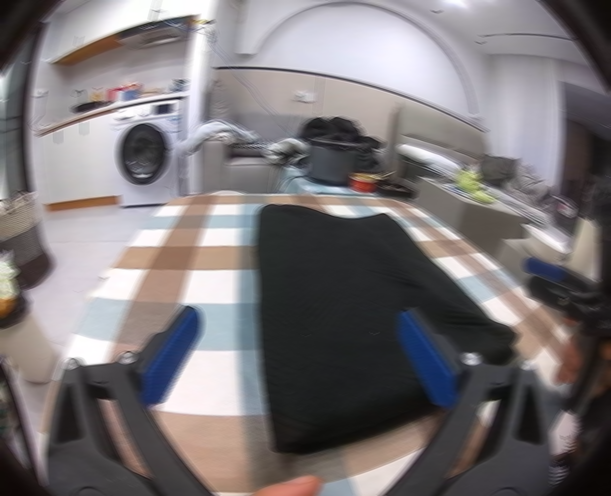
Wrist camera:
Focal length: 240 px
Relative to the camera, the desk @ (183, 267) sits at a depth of thirty centimetres.
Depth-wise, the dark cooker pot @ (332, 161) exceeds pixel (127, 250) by eighty centimetres.
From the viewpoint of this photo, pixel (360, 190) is one hundred twelve centimetres away.
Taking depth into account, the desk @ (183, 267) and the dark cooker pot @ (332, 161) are ninety-nine centimetres apart.
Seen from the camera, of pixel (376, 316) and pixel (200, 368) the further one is pixel (376, 316).
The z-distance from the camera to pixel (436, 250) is forty-two centimetres.
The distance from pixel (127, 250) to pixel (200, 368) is twenty-seven centimetres.
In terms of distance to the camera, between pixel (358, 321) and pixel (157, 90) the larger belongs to pixel (157, 90).
